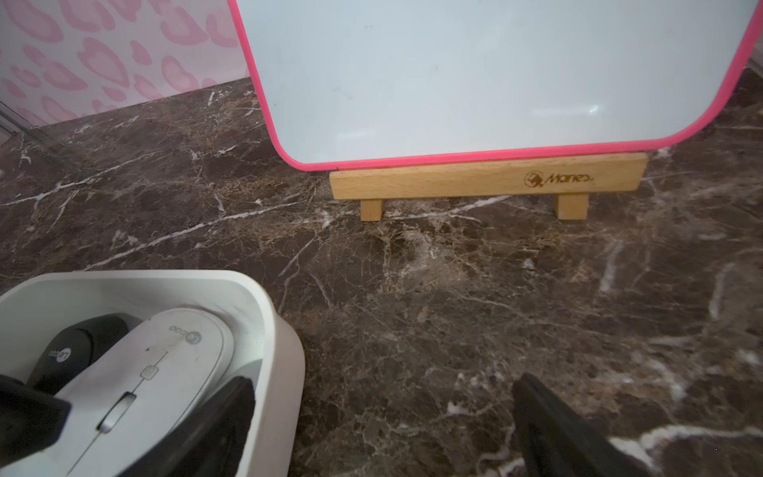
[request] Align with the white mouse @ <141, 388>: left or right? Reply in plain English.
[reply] The side of the gripper that the white mouse @ <141, 388> is on is the left.
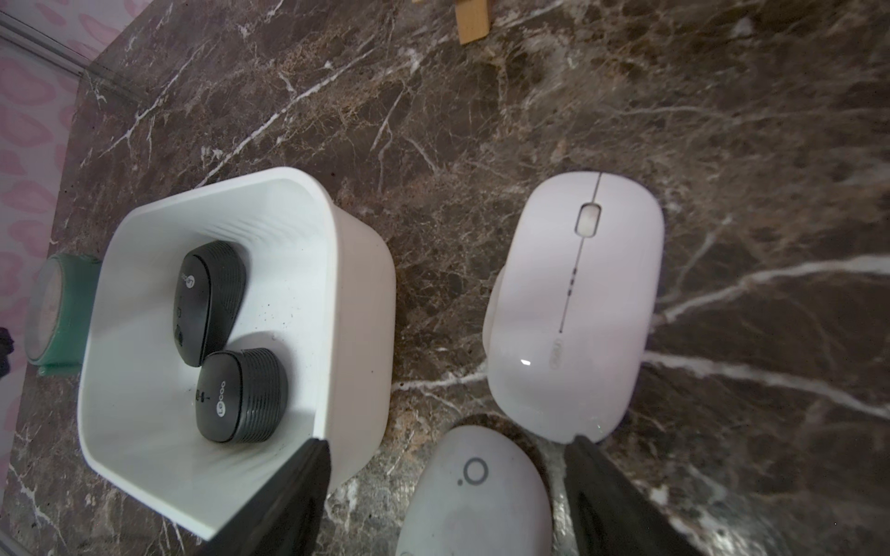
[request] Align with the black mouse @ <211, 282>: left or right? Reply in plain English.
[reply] The side of the gripper that the black mouse @ <211, 282> is on is the left.
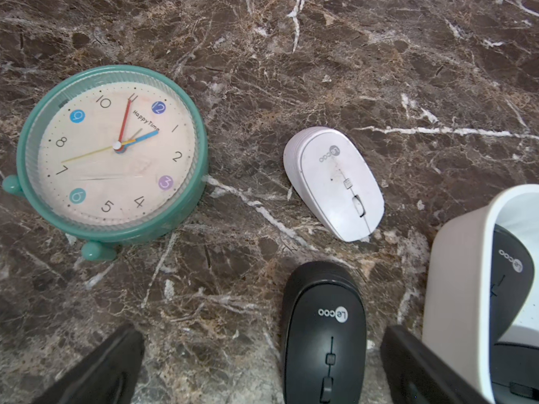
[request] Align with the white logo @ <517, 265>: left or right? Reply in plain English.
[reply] The side of the gripper that the white logo @ <517, 265> is on is the right.
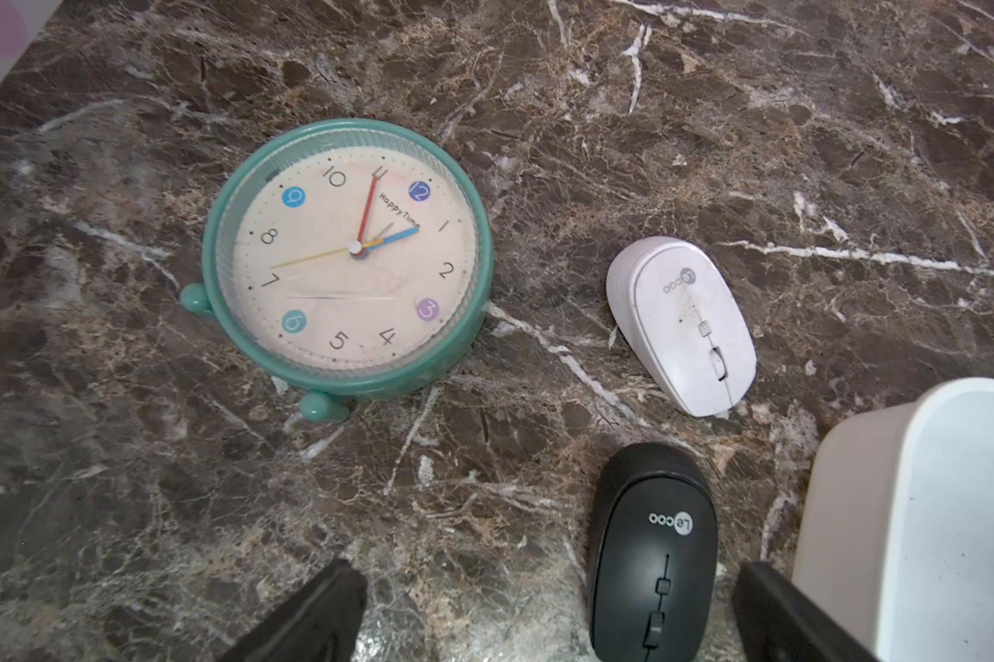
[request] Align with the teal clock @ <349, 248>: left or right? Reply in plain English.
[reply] The side of the gripper that the teal clock @ <349, 248> is on is the left.
